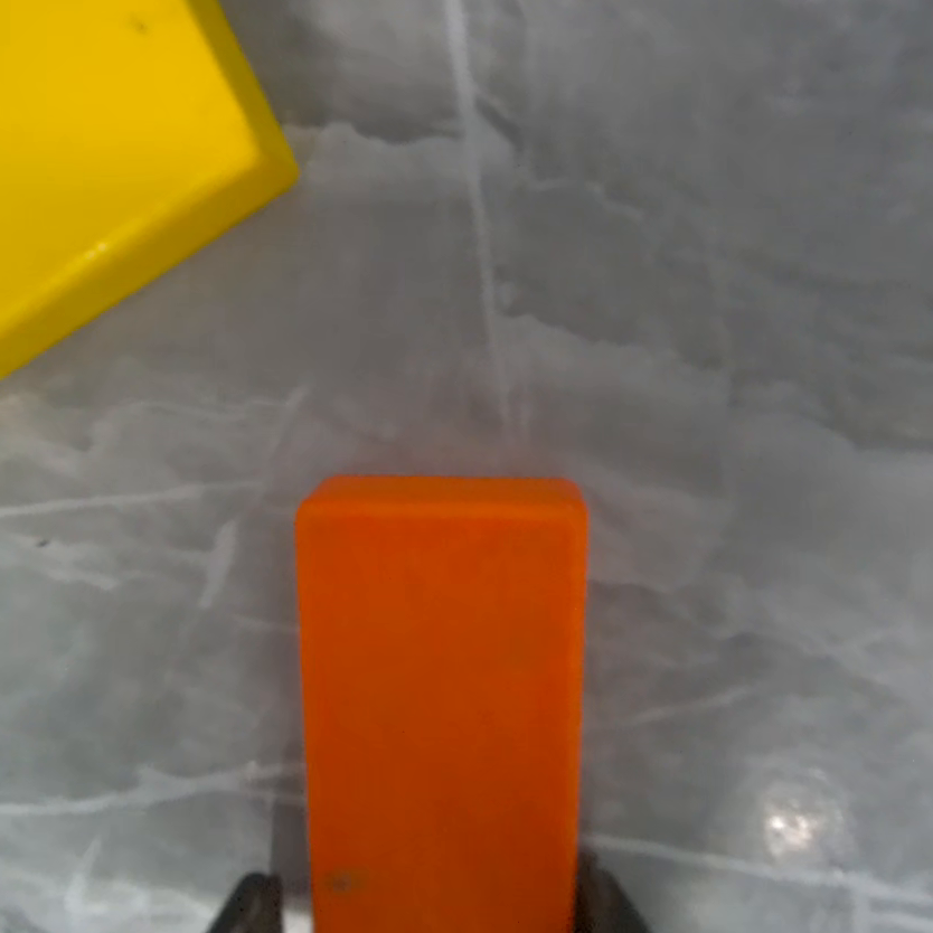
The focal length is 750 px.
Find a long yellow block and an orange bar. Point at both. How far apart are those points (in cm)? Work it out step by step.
Long yellow block: at (22, 132), depth ≈ 7.0 cm
Orange bar: at (440, 571), depth ≈ 7.5 cm
Difference in the image plane ≈ 5.5 cm
Depth difference = 7.5 - 7.0 = 0.5 cm
Total distance = √(difference in the image plane² + depth difference²) = √(5.5² + 0.5²) = 5.5 cm
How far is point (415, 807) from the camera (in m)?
0.080
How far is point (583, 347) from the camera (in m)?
0.083
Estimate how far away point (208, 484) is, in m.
0.090
